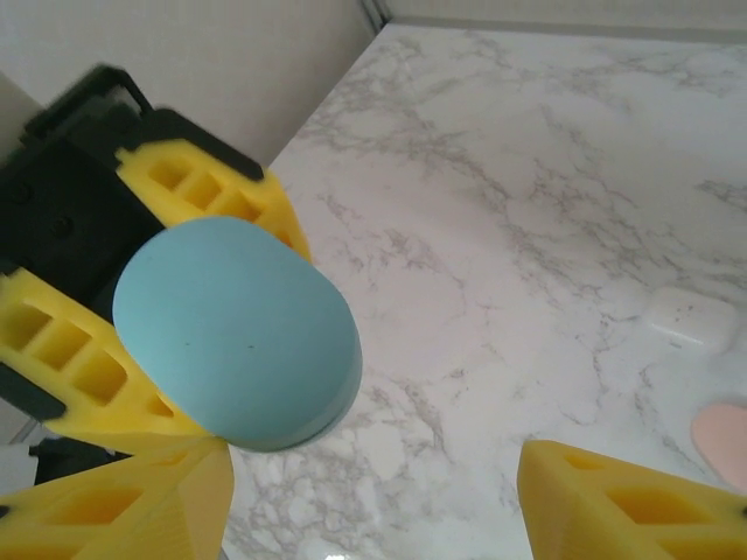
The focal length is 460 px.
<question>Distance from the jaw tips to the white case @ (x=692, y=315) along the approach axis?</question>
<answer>about 22.6 cm</answer>
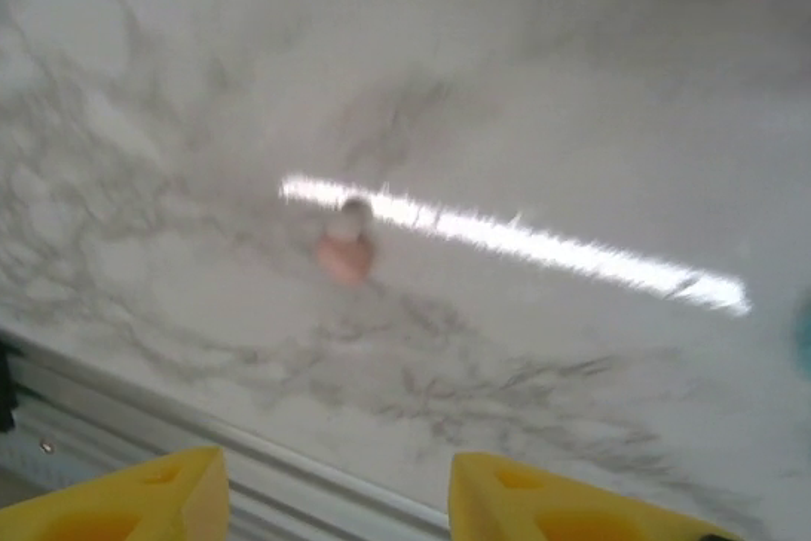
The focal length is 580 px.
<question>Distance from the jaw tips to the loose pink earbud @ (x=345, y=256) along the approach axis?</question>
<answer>about 10.9 cm</answer>
